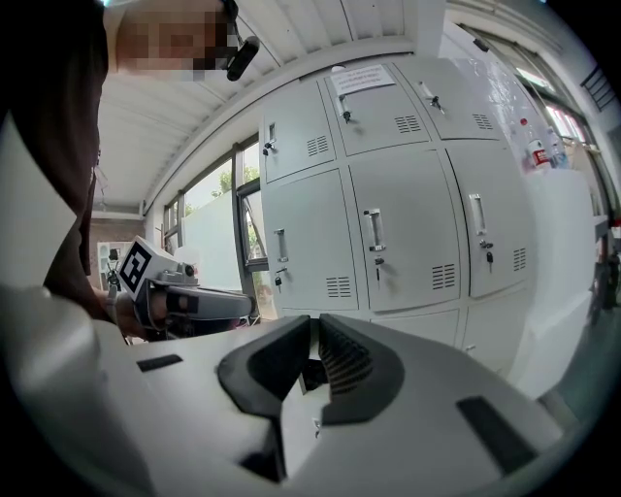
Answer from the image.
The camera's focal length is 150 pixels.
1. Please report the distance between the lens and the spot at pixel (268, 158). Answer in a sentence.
In camera coordinates, the spot at pixel (268, 158) has a depth of 50.2 cm.
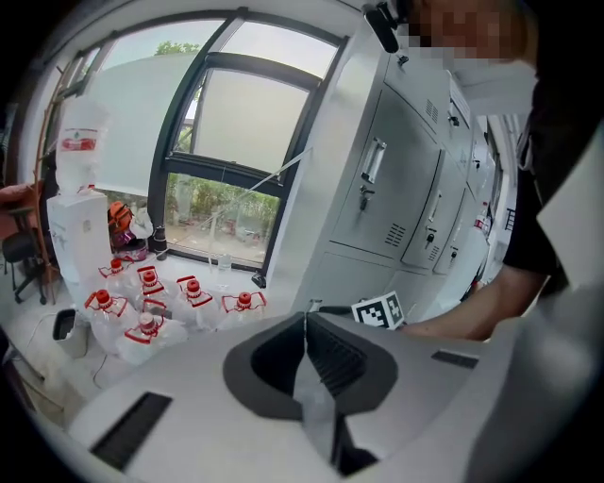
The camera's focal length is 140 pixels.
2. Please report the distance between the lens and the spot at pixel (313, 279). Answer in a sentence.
In camera coordinates, the spot at pixel (313, 279) has a depth of 37.0 cm.
